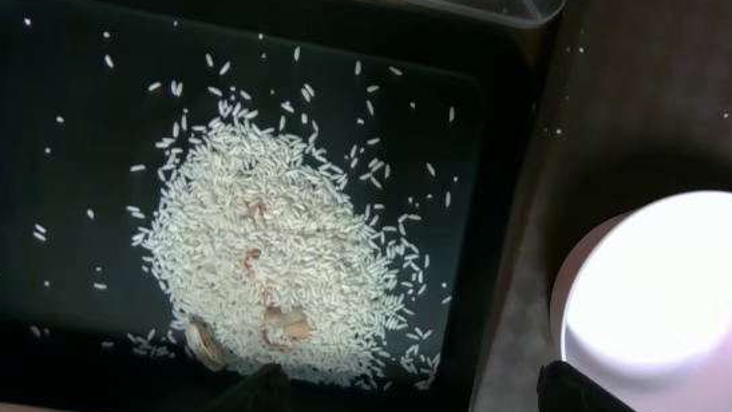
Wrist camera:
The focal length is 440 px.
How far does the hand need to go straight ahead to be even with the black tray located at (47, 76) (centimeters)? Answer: 14.4 cm
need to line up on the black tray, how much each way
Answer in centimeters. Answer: left: 17.2 cm, then up: 4.9 cm
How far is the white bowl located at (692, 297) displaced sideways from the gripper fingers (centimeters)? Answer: right: 14.8 cm
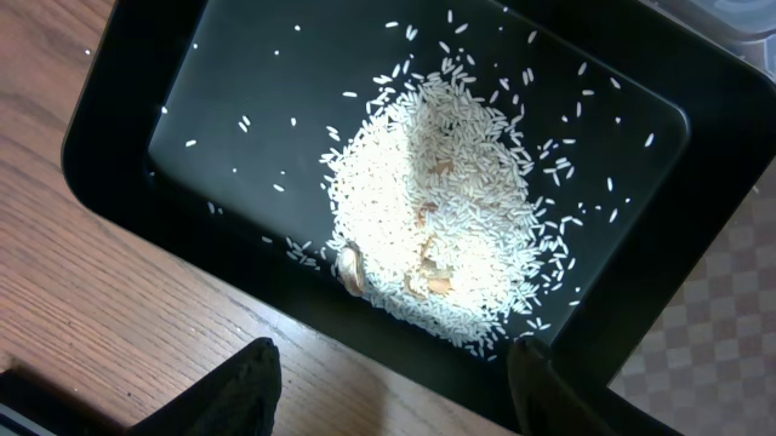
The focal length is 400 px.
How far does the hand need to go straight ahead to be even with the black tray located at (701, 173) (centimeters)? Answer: 10.7 cm
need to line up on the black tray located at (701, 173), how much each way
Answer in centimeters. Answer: right: 14.9 cm, then up: 1.0 cm
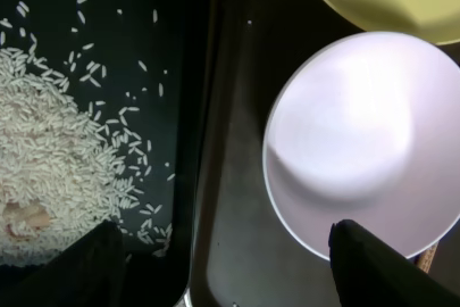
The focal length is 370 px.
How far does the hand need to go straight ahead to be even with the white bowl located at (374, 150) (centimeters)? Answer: 12.6 cm
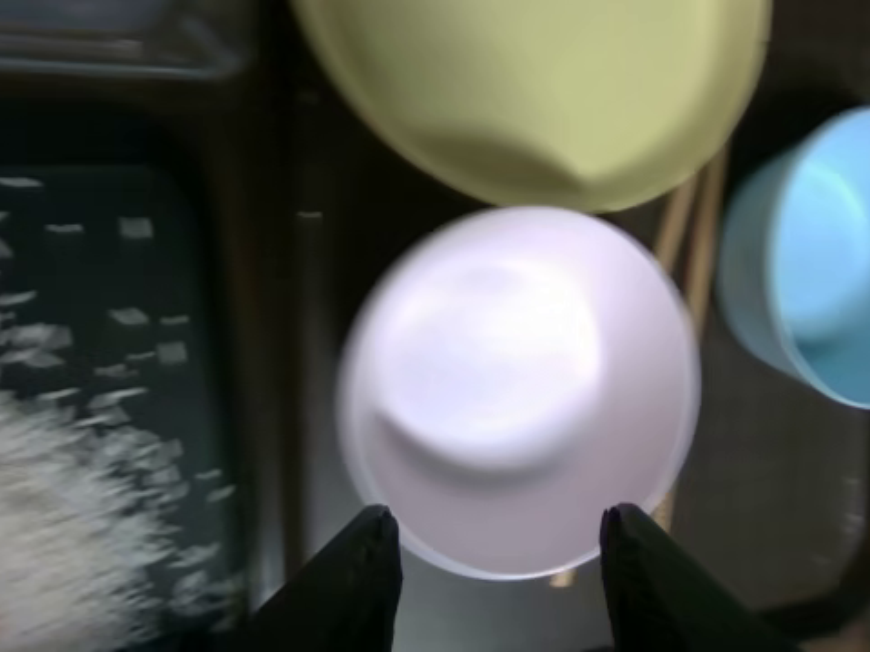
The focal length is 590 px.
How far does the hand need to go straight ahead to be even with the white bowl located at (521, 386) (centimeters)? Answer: 12.9 cm
